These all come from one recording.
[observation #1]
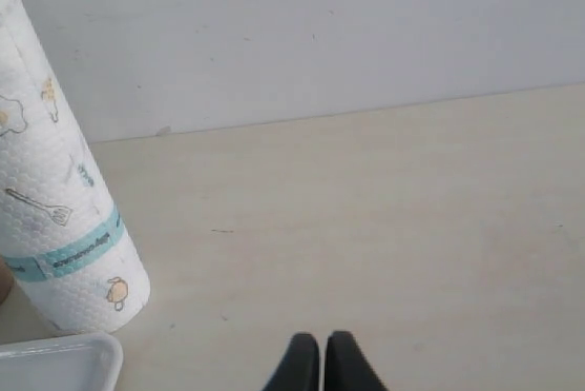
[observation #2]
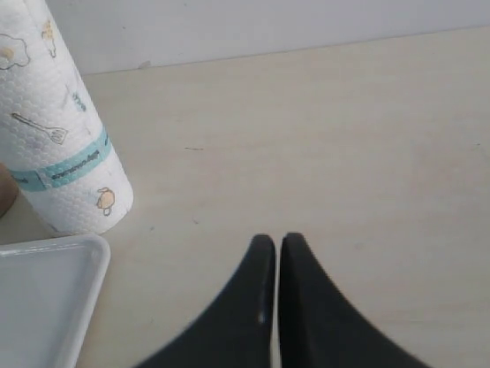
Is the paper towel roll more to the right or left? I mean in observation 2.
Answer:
left
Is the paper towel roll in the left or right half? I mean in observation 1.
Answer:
left
